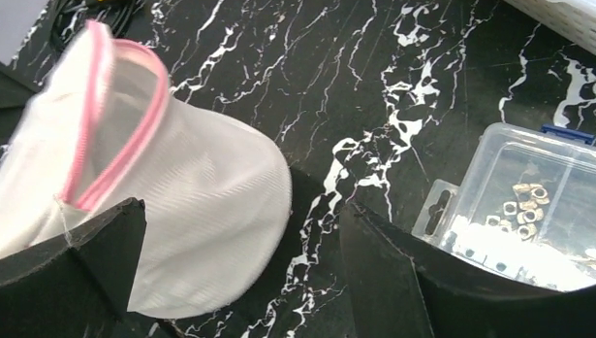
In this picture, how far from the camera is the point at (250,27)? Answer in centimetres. 44.1
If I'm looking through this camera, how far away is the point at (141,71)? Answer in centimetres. 20.4
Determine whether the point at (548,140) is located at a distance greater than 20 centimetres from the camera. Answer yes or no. Yes
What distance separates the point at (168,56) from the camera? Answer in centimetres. 47.5
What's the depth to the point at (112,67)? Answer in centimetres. 18.1
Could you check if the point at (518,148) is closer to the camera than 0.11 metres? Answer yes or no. No
